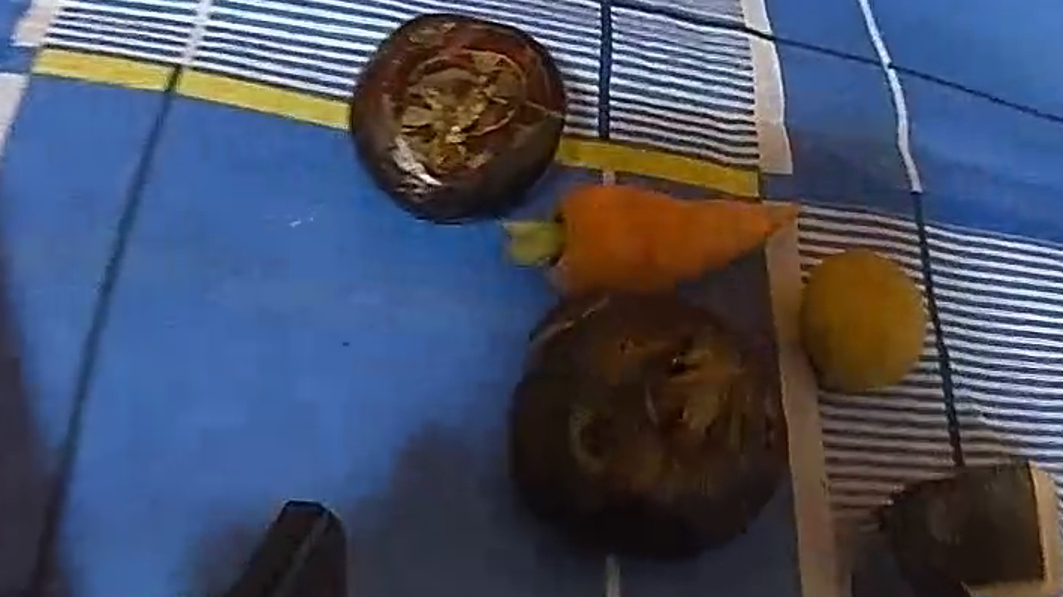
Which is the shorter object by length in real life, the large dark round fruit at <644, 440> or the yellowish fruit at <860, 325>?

The yellowish fruit

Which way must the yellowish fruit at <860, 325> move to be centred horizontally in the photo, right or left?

Left

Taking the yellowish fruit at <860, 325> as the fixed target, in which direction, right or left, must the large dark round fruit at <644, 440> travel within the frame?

Right

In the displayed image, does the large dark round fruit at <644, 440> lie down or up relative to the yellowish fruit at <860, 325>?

Down

